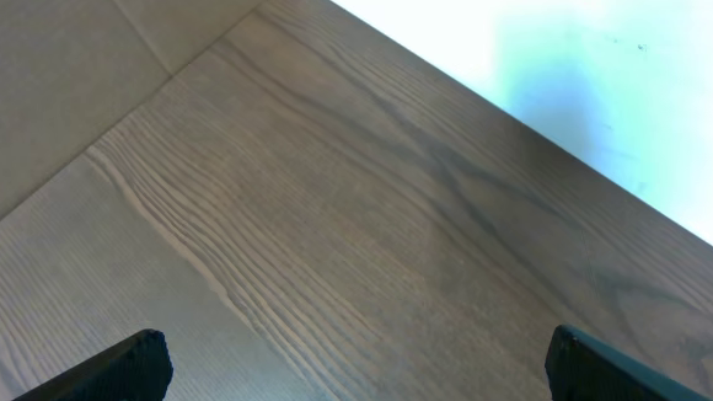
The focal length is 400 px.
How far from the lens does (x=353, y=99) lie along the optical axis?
475 mm

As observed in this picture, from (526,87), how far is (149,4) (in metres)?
0.41

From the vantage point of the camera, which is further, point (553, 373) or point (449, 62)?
point (449, 62)

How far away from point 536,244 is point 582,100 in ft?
0.47

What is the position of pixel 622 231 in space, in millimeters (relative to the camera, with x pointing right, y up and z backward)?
(267, -32, -403)

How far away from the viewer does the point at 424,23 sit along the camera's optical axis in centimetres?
45.5

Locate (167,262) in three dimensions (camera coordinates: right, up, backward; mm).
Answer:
(-196, -65, -408)

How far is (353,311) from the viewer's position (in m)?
0.38

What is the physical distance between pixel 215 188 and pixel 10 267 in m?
0.23

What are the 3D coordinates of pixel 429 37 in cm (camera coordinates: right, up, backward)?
(8.4, 18.8, -46.4)

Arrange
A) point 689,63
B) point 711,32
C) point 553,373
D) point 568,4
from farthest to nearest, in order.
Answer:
point 568,4 → point 689,63 → point 711,32 → point 553,373

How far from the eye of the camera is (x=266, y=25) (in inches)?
20.62

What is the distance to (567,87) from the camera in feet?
1.26

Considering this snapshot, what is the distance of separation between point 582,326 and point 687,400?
1.177ft

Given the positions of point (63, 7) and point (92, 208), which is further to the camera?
point (92, 208)

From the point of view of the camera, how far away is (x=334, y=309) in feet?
1.26

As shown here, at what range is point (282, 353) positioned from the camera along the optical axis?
0.37 m

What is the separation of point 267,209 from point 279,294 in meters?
0.09

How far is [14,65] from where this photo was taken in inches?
14.25

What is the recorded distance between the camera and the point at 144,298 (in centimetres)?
39.5

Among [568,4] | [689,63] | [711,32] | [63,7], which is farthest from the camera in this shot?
[63,7]

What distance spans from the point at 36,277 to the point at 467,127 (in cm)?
49.3
